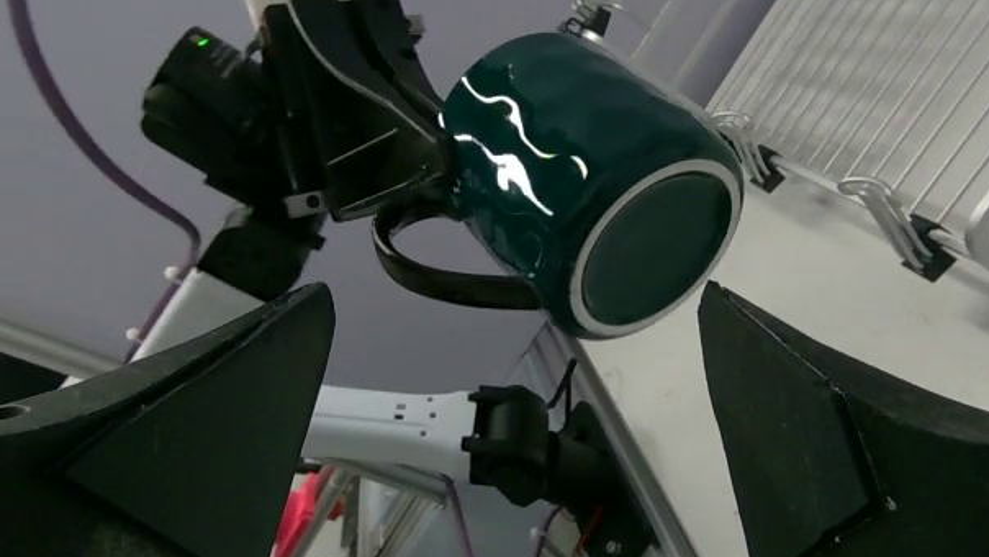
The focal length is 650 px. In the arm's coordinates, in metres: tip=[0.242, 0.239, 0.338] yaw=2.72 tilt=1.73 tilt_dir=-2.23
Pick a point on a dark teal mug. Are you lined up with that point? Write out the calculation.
Dark teal mug: pixel (598, 187)
Spot straight below the gripper: below the image
Offset right in the image ≈ 0.016 m
Offset up in the image ≈ 0.043 m
Image right, in the arm's axes = (cos(yaw), sin(yaw)) = (cos(2.72), sin(2.72)) = (-0.912, 0.409)
Image up, in the arm's axes = (-sin(yaw), cos(yaw)) = (-0.409, -0.912)
Move = offset right * image right + offset up * image up = 0.016 * (-0.912, 0.409) + 0.043 * (-0.409, -0.912) = (-0.032, -0.033) m
Goal = tip + move = (0.242, 0.239) + (-0.032, -0.033) = (0.210, 0.206) m
Distance to move = sqrt((-0.032)^2 + (-0.033)^2) = 0.046 m
Lined up (within 0.02 m)? 0.046 >= 0.02, so no
